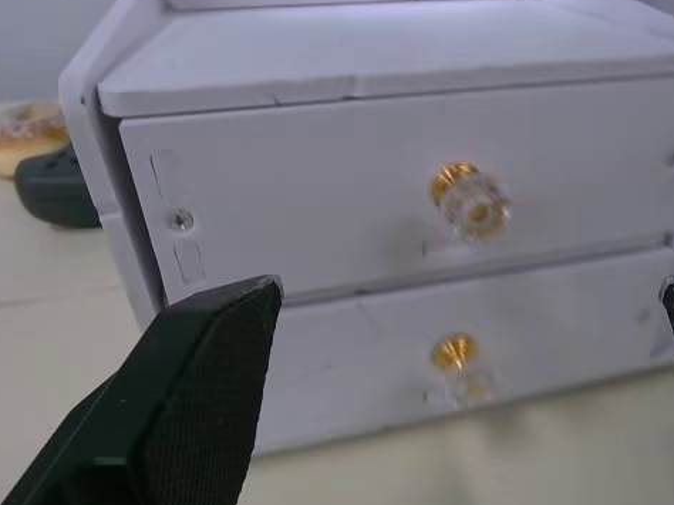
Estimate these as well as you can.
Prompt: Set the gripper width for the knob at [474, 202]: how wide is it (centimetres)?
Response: 1.7 cm.

